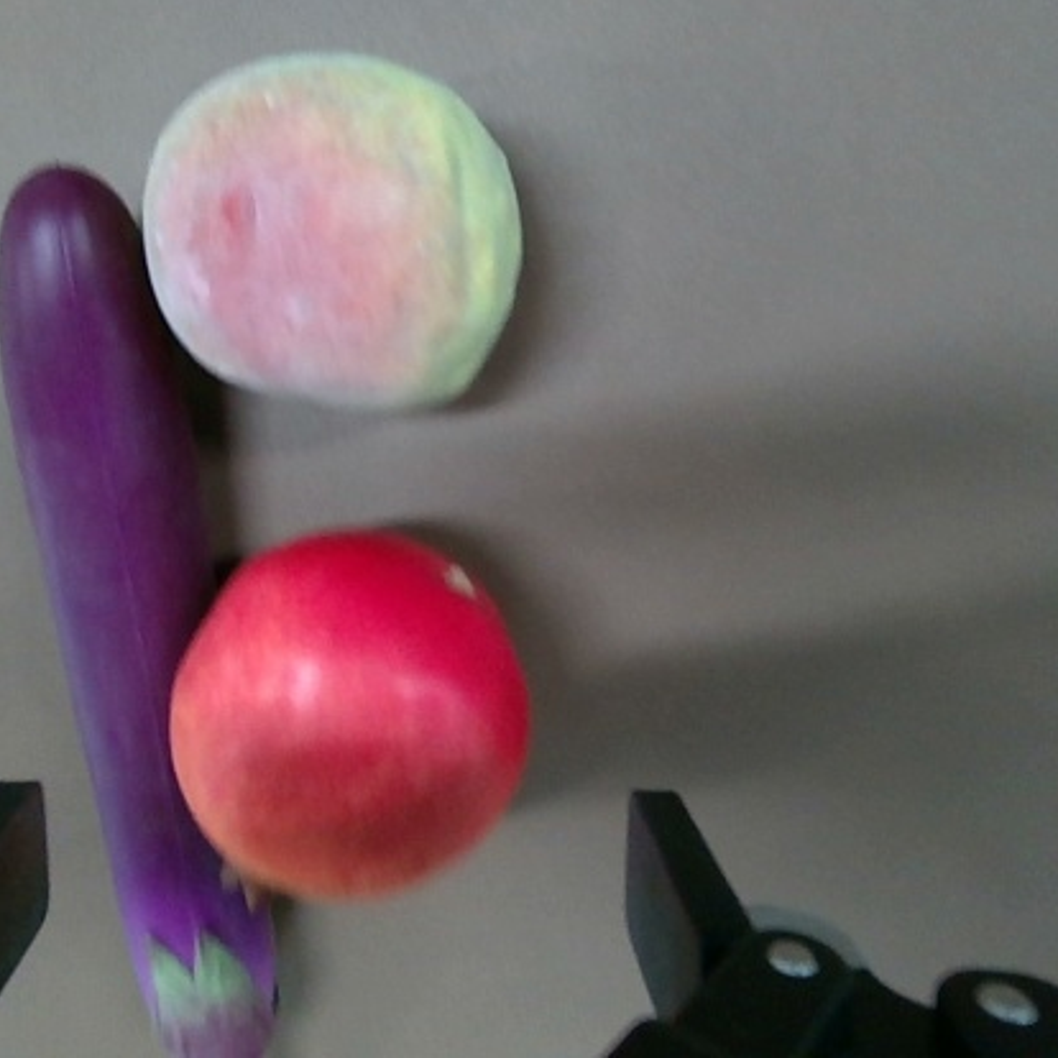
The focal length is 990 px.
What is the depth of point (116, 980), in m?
0.29
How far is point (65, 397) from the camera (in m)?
0.22
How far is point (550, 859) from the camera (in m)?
0.26
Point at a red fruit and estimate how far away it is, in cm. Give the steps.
Pixel: (348, 714)
Endpoints: (350, 532), (350, 898)
Size in the image = 898 - 532 = 366 px
True size: about 7.2 cm
Depth = focal length * true size / size in the image = 990 * 7.2 / 366 = 19.5 cm
